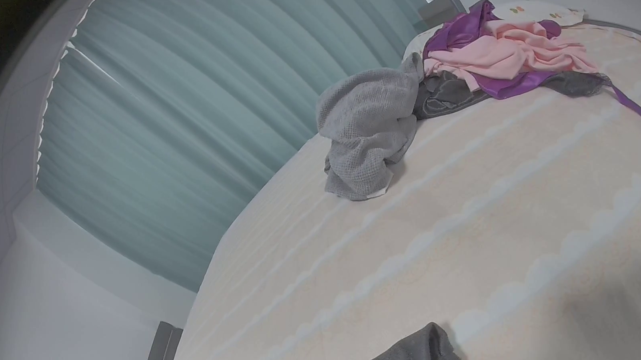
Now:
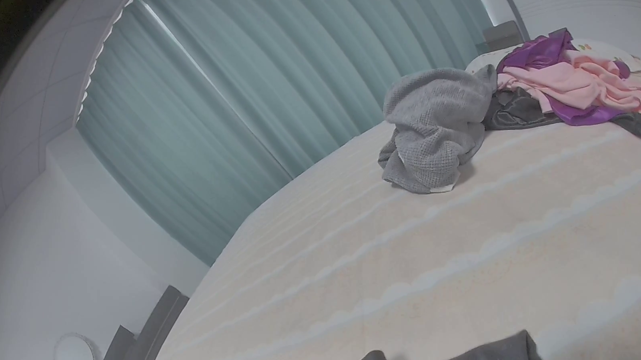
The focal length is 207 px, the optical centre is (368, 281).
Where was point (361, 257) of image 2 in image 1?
[315, 271]
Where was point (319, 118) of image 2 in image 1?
[271, 128]
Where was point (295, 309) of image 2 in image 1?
[271, 328]
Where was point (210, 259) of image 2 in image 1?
[195, 287]
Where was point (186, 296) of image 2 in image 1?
[179, 328]
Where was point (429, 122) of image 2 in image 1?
[353, 134]
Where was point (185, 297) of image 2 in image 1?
[179, 329]
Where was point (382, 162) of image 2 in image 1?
[327, 171]
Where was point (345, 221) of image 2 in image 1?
[302, 237]
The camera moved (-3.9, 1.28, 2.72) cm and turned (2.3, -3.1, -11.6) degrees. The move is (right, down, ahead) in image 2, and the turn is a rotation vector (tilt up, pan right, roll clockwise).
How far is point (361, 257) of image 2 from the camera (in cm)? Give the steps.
Same point in image 1: (315, 271)
Lens distortion: small
Corrected for the turn = (315, 271) rotated by (-2.3, 3.1, 11.6) degrees = (329, 270)
Disparity in x = 329 - 361 = -32 px
Pixels from centre = 329 - 368 = -39 px
Depth = (focal length * move right - pixels from centre * move ahead) / disparity = (207 * (-3.9) - (-39) * 2.72) / (-32) = (-807.3 - (-106.08)) / (-32) = -701.22 / (-32) = 21.9 cm
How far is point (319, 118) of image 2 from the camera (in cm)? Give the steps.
Same point in image 1: (271, 128)
Lens distortion: too large to triangulate
Estimated depth ~ 109.5 cm
